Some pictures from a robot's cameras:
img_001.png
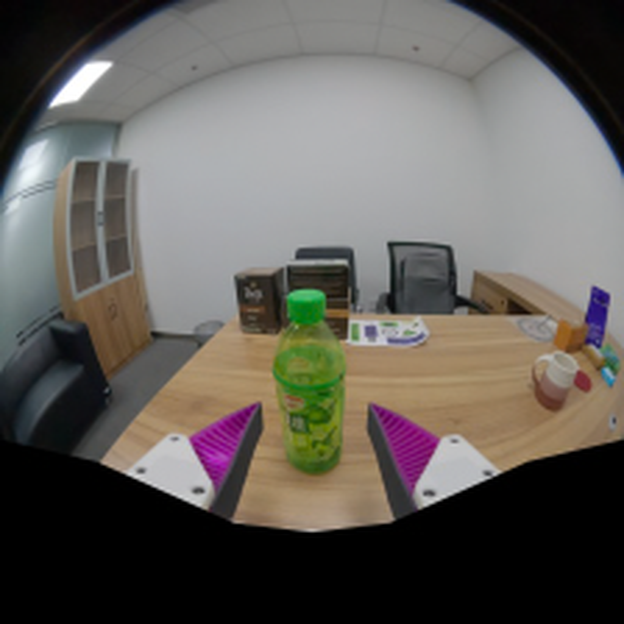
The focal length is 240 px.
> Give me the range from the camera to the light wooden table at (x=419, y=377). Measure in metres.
0.40m
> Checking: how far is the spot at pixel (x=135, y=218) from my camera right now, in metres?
1.70m
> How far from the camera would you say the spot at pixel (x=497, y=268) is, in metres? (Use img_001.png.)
1.47m
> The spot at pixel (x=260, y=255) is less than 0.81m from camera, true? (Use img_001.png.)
No
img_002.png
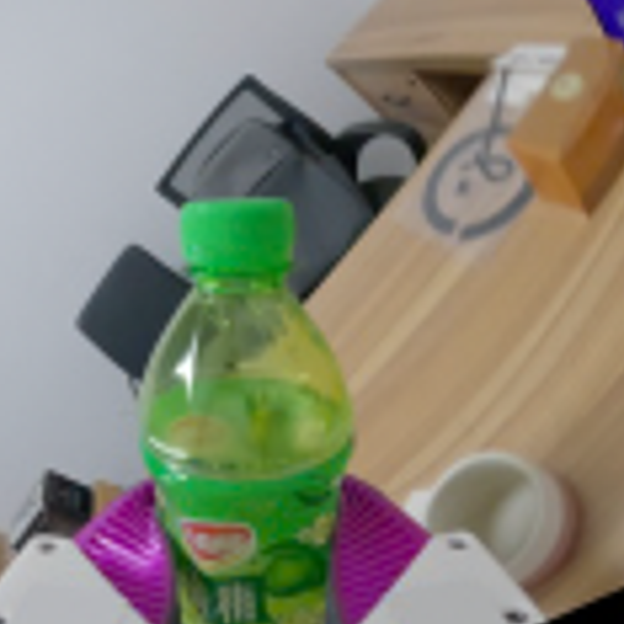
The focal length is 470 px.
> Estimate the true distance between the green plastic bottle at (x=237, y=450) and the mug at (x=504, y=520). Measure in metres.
0.25m
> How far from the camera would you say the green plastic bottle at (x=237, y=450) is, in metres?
0.09m
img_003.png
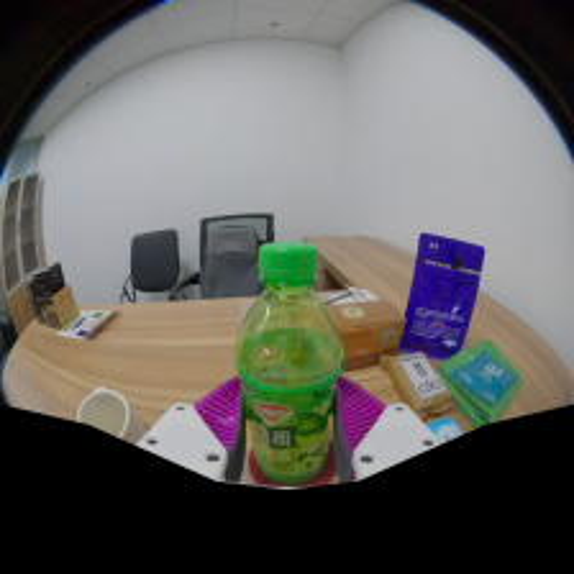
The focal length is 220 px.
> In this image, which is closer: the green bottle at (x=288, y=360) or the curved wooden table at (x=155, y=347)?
The green bottle
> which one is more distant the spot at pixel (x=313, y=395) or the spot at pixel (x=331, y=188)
The spot at pixel (x=331, y=188)
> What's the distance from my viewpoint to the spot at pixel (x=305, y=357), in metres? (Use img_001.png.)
0.18m
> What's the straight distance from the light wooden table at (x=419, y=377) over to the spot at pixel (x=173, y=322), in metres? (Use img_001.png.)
2.25m
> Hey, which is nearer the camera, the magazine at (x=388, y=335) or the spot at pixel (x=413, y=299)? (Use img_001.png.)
The magazine at (x=388, y=335)
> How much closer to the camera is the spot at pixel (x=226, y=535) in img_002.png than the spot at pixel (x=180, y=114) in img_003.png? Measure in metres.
0.99m
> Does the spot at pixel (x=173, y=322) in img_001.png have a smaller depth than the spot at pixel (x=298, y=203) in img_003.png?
No
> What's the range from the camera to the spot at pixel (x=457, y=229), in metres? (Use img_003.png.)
0.64m
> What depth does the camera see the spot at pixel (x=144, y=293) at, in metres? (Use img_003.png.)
1.48m
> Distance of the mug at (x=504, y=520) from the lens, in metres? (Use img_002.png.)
0.27m
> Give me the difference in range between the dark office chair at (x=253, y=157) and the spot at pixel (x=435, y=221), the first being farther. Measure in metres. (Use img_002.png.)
0.57m
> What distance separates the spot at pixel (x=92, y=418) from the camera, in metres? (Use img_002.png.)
1.78m
